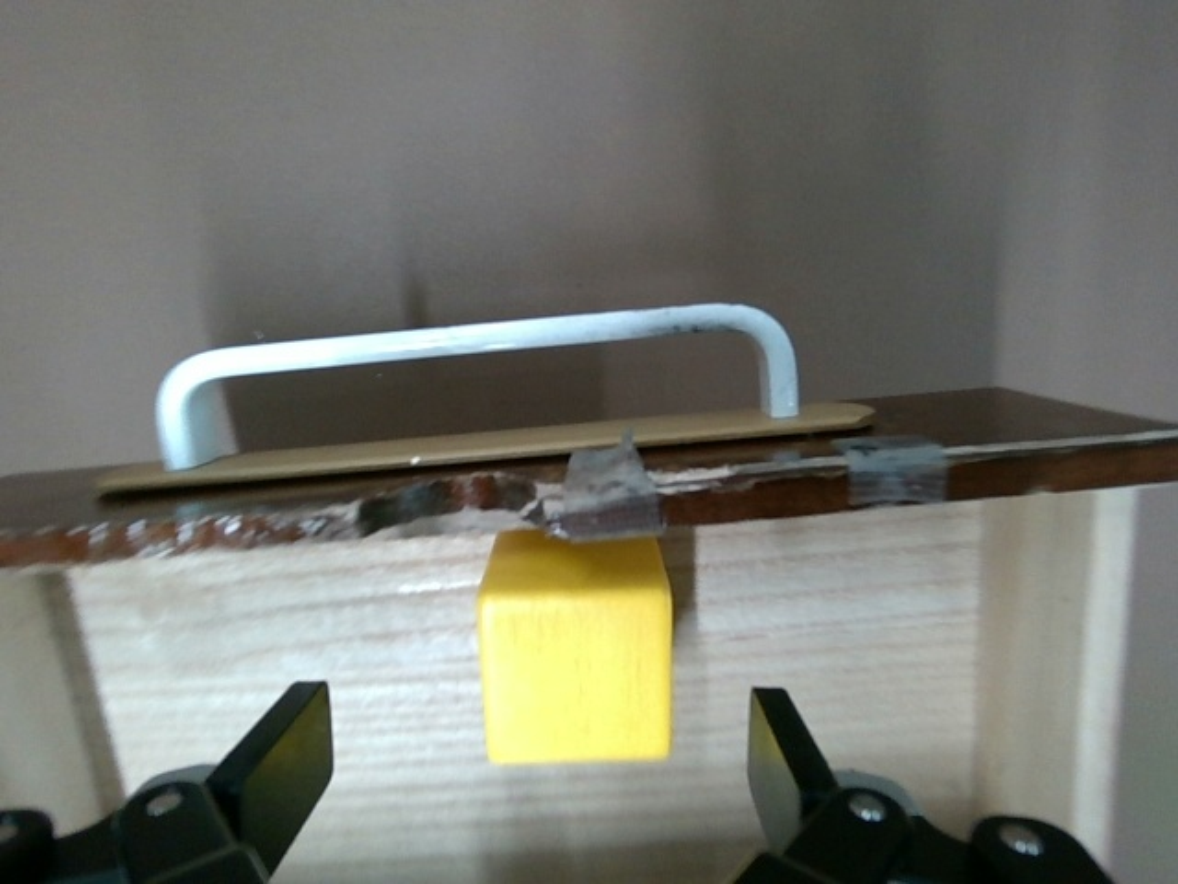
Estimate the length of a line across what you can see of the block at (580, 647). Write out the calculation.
Physical size ≈ 4.9 cm
Endpoints: (481, 647), (670, 647)
Size in pixels = 670 - 481 = 189 px
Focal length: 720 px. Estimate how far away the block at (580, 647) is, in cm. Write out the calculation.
Depth = focal length · physical size / size in pixels = 720 · 4.9 / 189 = 18.7 cm
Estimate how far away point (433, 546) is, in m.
0.226
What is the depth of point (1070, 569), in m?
0.205
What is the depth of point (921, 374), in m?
0.331
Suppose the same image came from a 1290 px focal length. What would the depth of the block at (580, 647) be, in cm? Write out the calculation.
Depth = focal length · physical size / size in pixels = 1290 · 4.9 / 189 = 33.4 cm
